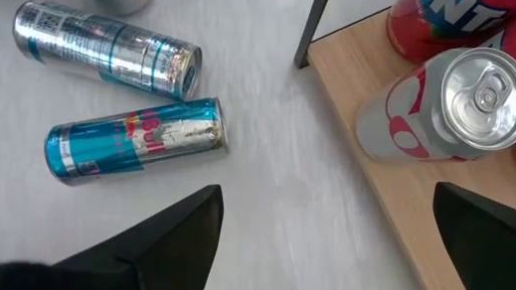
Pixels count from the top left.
Which is farther from the spot the photo was taken from, the blue can seen at 95,147 or the red can seen at 453,3?
A) the blue can B) the red can
-> A
What does the blue can seen at 95,147 measure lengthwise?
A) 4 centimeters B) 25 centimeters C) 14 centimeters D) 7 centimeters
-> C
I'm about to grab the blue can seen at 95,147. How wide is it?
A) 5 centimeters B) 9 centimeters
-> A
How far from the camera would you say the light wood board is?
A) 17 centimeters B) 48 centimeters C) 29 centimeters D) 82 centimeters
-> C
